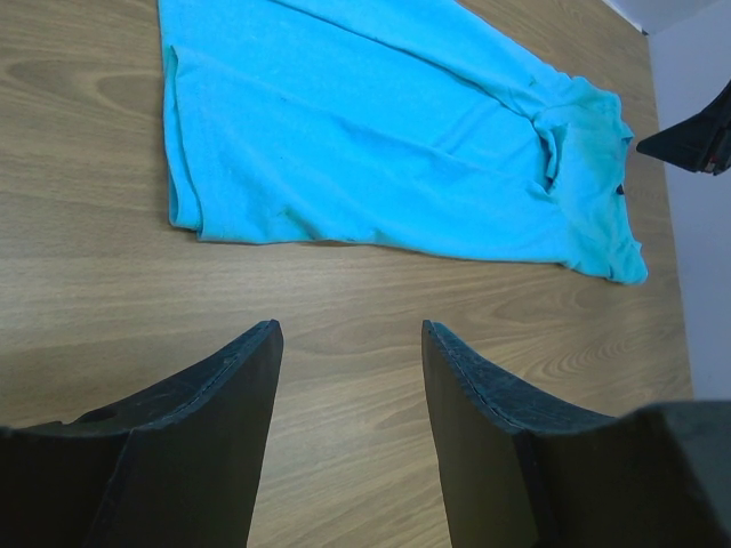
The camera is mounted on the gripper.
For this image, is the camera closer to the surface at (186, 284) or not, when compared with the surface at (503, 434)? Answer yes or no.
No

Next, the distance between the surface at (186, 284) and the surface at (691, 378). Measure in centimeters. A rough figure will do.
The actual distance between the surface at (186, 284) and the surface at (691, 378) is close to 82 centimetres.

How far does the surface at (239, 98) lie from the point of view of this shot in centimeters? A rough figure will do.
From the viewpoint of this photo, the surface at (239, 98) is 27 centimetres away.

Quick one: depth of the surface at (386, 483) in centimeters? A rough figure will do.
The depth of the surface at (386, 483) is 32 centimetres.

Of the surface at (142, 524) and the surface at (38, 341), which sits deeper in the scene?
Of the surface at (142, 524) and the surface at (38, 341), the camera is farther from the surface at (38, 341).

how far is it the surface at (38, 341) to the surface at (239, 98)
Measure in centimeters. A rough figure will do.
Going straight from the surface at (38, 341) to the surface at (239, 98) covers 17 centimetres.

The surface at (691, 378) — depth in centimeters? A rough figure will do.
The surface at (691, 378) has a depth from the camera of 74 centimetres.

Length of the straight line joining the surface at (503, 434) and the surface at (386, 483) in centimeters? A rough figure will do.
The surface at (386, 483) lies at a distance from the surface at (503, 434) of about 28 centimetres.

